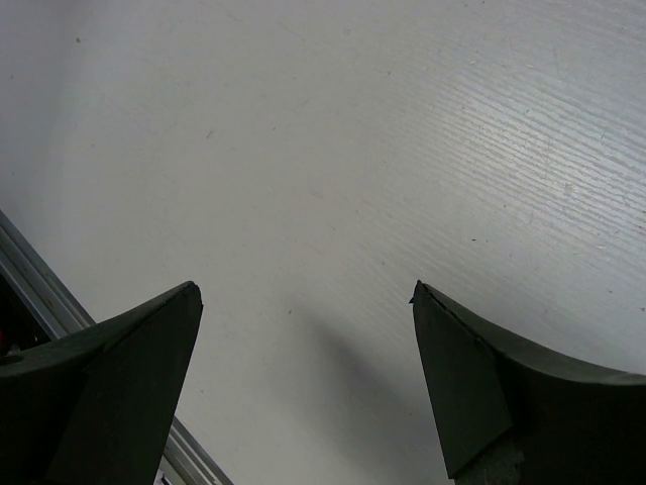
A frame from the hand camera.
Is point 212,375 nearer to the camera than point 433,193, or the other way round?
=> point 433,193
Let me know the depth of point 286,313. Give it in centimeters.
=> 26.0 cm
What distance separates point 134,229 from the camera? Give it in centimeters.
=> 33.1 cm
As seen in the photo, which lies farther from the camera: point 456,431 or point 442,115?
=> point 442,115
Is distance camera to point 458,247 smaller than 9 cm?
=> no
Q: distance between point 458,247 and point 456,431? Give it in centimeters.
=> 12.4 cm
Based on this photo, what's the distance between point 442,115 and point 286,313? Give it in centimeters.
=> 15.3 cm
